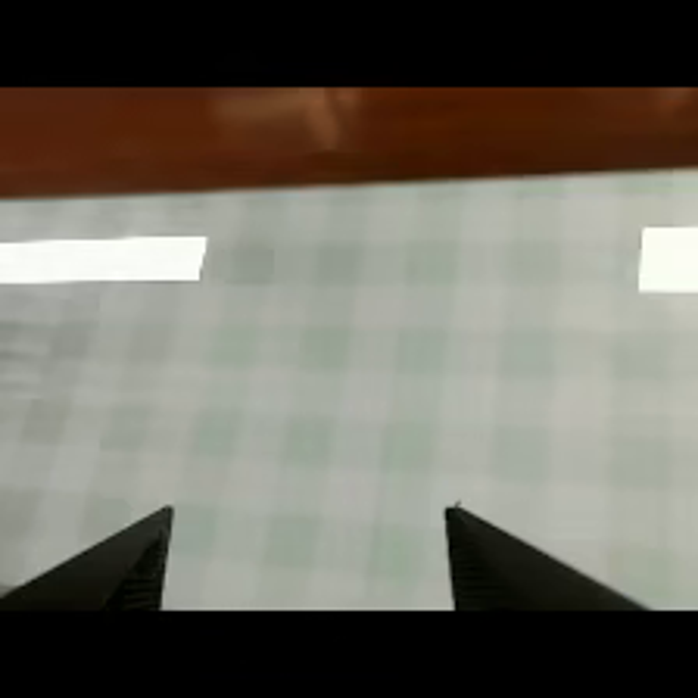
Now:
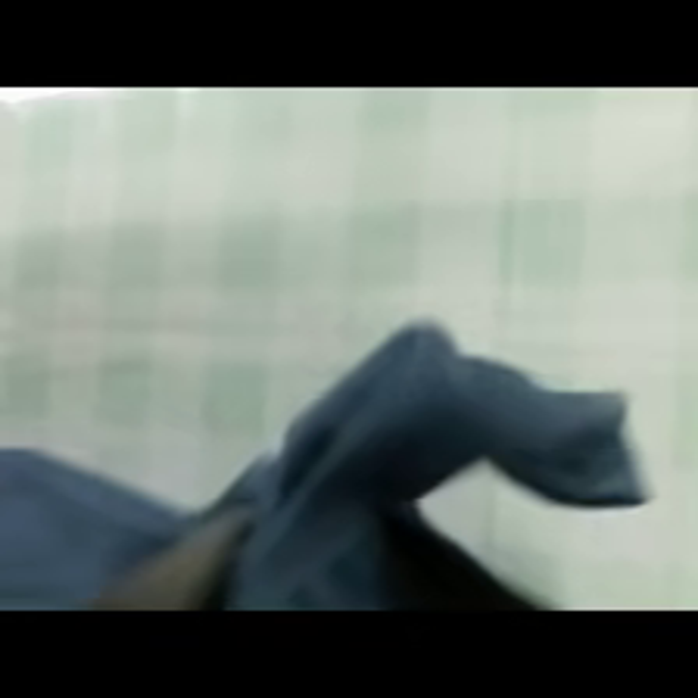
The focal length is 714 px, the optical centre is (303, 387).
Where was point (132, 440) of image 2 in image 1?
[127, 457]
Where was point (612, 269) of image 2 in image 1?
[471, 363]
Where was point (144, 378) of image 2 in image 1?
[145, 414]
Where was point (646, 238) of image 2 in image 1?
[491, 348]
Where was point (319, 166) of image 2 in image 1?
[294, 289]
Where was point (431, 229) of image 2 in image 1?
[364, 332]
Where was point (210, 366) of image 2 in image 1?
[199, 407]
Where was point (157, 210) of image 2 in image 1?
[173, 304]
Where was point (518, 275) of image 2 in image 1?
[417, 363]
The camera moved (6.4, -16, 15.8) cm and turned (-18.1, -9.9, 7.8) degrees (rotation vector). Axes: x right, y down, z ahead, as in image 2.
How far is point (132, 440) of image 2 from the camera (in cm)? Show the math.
Same point in image 1: (127, 457)
Lens distortion: small
Corrected for the turn = (127, 457) rotated by (18.1, 9.9, -7.8) degrees = (248, 245)
Disparity in y = 245 − 440 = -195 px
Pixels from centre = 245 − 387 = -142 px
Depth = (focal length × move down − pixels from centre × move ahead) / disparity = (714 × (-16) − (-142) × 15.8) / (-195) = (-11424 − (-2243.6)) / (-195) = -9180.4 / (-195) = 47.1 cm
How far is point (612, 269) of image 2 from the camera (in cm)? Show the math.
Same point in image 1: (471, 363)
Lens distortion: small
Corrected for the turn = (471, 363) rotated by (18.1, 9.9, -7.8) degrees = (604, 82)
Disparity in y = 82 − 269 = -187 px
Pixels from centre = 82 − 387 = -305 px
Depth = (focal length × move down − pixels from centre × move ahead) / disparity = (714 × (-16) − (-305) × 15.8) / (-187) = (-11424 − (-4819)) / (-187) = -6605 / (-187) = 35.3 cm
